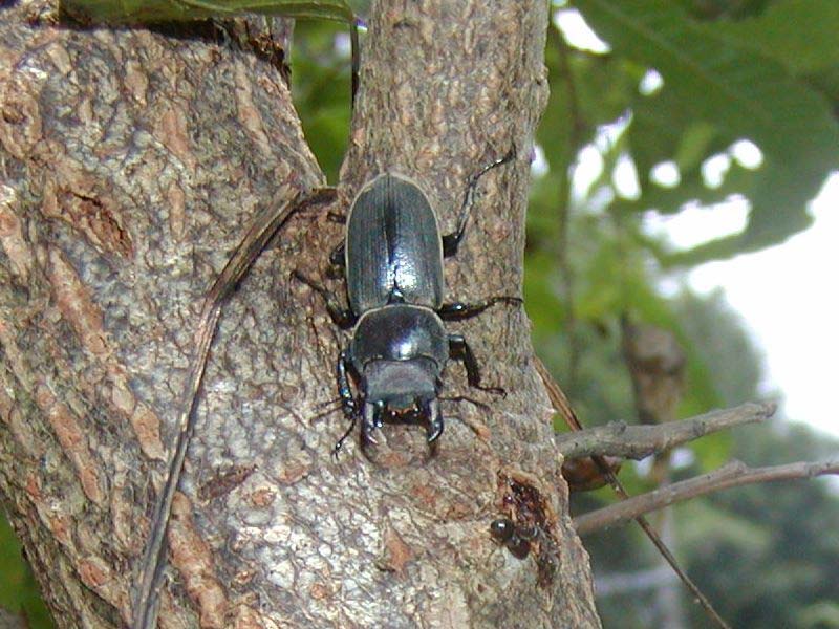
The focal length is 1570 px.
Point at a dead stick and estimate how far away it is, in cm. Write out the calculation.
Pixel: (657, 434)
Opposite edges: (560, 451), (774, 411)
Apparent size = sqrt((774 - 560)^2 + (451 - 411)^2) = 218 px
Physical size ≈ 3.9 cm
Distance = focal length * physical size / apparent size = 1570 * 3.9 / 218 = 28.1 cm
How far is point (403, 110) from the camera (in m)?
0.270
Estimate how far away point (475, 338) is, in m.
0.268
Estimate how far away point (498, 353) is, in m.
0.269
